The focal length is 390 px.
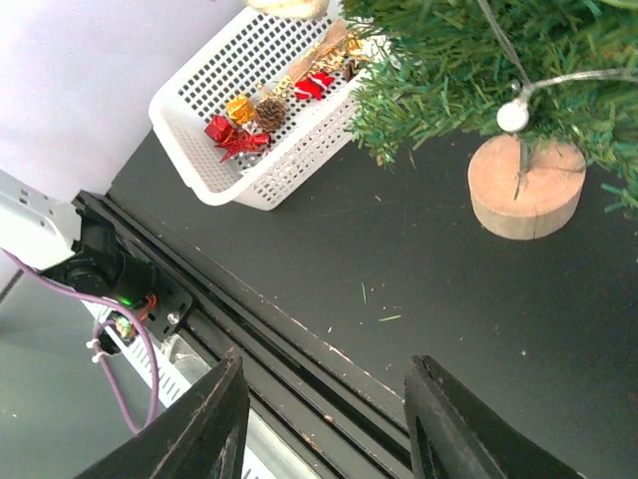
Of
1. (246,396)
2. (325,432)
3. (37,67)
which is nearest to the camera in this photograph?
(246,396)

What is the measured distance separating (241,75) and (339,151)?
0.208 meters

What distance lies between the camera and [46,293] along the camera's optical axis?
646 millimetres

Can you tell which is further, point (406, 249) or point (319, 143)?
point (319, 143)

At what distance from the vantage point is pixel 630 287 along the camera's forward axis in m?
0.320

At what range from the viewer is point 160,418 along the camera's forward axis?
0.063m

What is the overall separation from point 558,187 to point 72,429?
628mm

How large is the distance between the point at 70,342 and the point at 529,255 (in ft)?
2.032

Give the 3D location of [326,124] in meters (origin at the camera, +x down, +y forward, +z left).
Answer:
(-0.127, 0.427, -0.013)

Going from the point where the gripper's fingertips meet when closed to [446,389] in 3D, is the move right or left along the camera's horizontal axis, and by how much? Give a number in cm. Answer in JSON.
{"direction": "right", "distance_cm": 2.1}

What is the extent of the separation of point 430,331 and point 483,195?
5.40 inches

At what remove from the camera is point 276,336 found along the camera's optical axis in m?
0.446

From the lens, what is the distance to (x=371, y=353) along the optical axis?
388mm

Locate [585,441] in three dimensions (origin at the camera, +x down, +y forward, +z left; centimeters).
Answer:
(15.3, 29.4, -20.6)

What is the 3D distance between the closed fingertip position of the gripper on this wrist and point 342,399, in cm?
32.1

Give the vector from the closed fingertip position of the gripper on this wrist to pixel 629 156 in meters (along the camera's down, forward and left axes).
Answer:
(-0.074, 0.089, -0.148)

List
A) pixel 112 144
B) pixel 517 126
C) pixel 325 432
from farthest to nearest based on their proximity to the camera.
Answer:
1. pixel 112 144
2. pixel 325 432
3. pixel 517 126

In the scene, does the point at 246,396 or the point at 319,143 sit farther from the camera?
the point at 319,143

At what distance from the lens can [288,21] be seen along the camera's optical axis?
570 mm

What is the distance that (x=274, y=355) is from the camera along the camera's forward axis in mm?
434

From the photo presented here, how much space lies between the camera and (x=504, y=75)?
22.0cm

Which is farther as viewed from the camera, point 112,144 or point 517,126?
point 112,144

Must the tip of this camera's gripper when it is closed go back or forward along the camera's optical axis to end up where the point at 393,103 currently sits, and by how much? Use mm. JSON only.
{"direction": "forward", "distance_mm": 131}

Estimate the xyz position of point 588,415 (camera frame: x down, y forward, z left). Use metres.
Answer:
(0.136, 0.299, -0.212)

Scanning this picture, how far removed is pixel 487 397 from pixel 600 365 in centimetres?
9.0

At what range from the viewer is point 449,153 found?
17.39 inches

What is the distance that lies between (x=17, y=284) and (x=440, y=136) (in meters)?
0.750
